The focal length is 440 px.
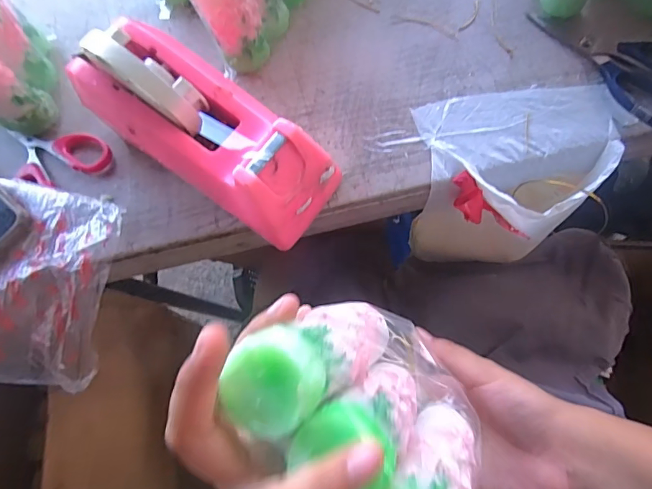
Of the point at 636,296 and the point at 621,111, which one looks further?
the point at 636,296

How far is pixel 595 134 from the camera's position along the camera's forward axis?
0.327m

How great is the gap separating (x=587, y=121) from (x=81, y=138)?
43.1 centimetres

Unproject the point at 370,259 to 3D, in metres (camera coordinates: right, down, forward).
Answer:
(0.073, 0.020, 0.684)

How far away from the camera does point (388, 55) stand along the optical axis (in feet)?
1.230

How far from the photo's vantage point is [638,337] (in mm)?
829

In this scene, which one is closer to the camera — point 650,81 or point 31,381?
point 650,81

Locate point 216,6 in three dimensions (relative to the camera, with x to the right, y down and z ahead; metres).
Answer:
(-0.079, -0.177, 0.323)

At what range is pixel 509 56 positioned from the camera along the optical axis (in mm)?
354

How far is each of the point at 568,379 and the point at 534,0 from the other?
0.382 metres

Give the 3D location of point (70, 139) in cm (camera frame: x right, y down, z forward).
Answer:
(-21.2, -9.3, 40.4)

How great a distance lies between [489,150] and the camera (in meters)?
0.341

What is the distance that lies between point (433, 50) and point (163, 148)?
23.9cm

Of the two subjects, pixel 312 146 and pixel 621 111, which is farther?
pixel 621 111

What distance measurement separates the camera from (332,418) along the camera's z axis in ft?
0.593

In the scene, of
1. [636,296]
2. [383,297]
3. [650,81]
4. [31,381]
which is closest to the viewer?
[650,81]

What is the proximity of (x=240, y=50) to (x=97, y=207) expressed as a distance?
167 mm

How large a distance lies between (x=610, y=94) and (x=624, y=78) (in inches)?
0.79

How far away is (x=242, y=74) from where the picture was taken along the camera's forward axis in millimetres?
398

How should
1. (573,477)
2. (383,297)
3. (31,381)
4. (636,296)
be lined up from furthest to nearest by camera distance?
(636,296) → (383,297) → (31,381) → (573,477)

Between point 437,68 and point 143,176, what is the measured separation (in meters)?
0.267

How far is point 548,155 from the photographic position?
1.091ft

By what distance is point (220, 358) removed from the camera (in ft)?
0.585
